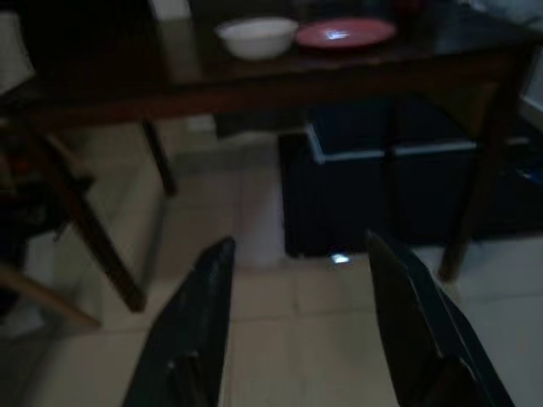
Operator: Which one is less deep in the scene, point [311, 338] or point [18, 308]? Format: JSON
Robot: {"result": "point [311, 338]"}
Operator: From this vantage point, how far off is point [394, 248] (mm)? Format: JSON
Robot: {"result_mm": 92}
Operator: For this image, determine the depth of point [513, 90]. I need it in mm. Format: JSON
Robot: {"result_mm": 614}
